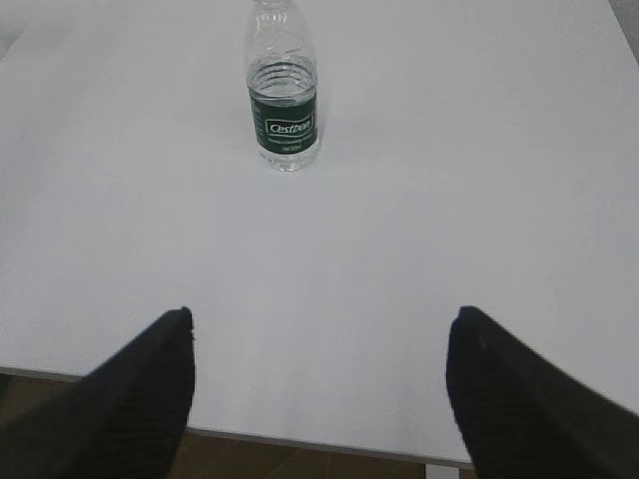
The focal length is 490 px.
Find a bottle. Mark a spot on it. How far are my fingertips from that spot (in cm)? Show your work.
Where the fingertips would meet: pixel (317, 324), depth ≈ 12.1 cm
Bottle: pixel (281, 65), depth ≈ 38.3 cm
Forward = object depth - fingertip depth = 38.3 - 12.1 = 26.2 cm
Right of the fingertips ≈ -3.1 cm
Down from the fingertips ≈ -14.7 cm
Total distance = sqrt(forward^2 + right^2 + down^2) = sqrt(26.2^2 + (-3.1)^2 + (-14.7)^2) = 30.2 cm
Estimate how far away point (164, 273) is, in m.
0.394
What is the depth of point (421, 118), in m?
0.505
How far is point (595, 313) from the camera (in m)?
0.367
